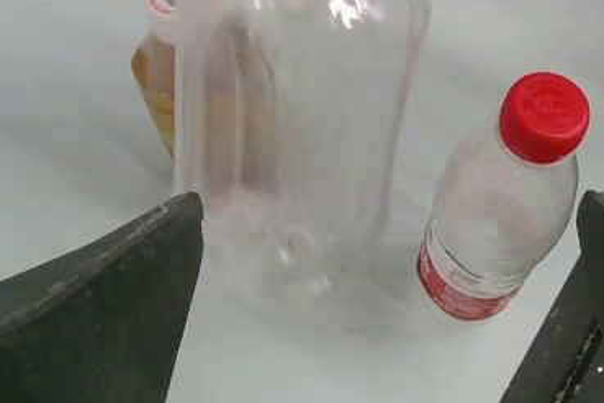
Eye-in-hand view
Q: Is the red cap located at (544, 120) to the right of the fingers?
A: yes
Q: Hey, is the bottle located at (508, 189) off to the left of your fingertips?
A: no
Q: The bottle remains still. In the picture, must the red cap located at (544, 120) travel down or up to get to it?
A: down
